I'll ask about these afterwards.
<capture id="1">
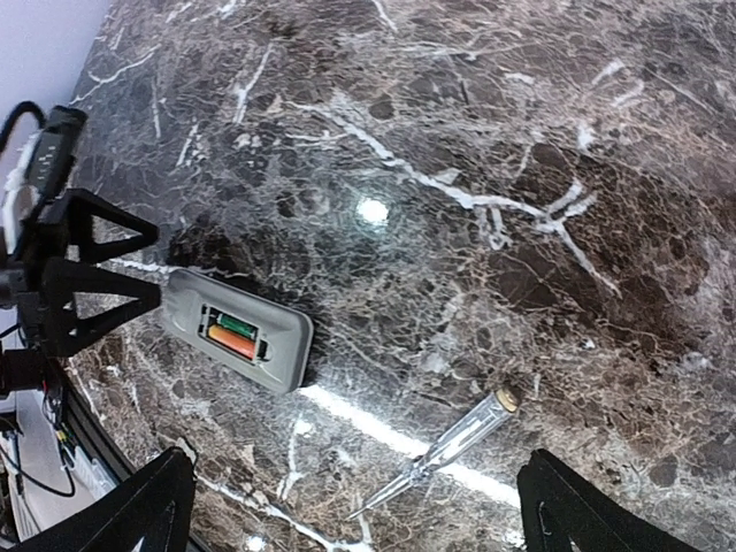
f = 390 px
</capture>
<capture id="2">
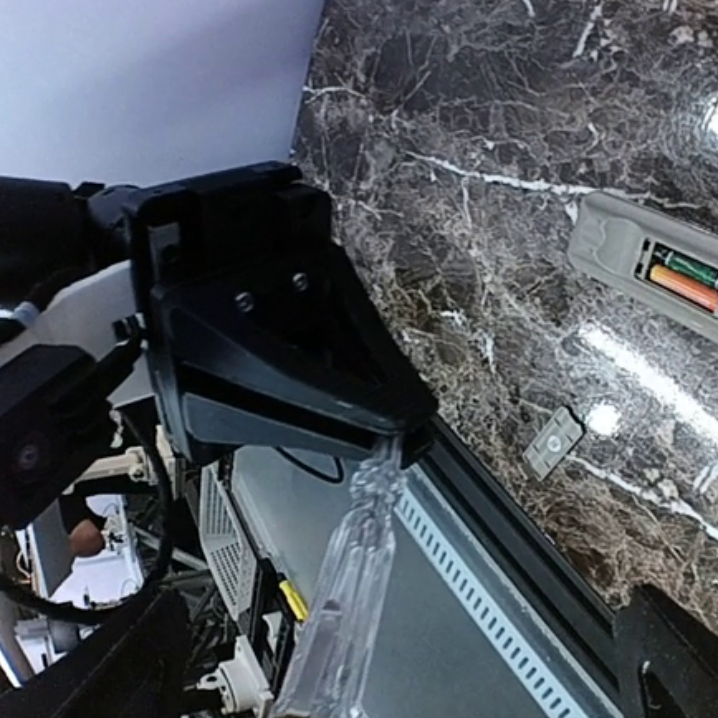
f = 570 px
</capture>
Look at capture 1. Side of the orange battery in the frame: left.
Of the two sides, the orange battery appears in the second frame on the right.
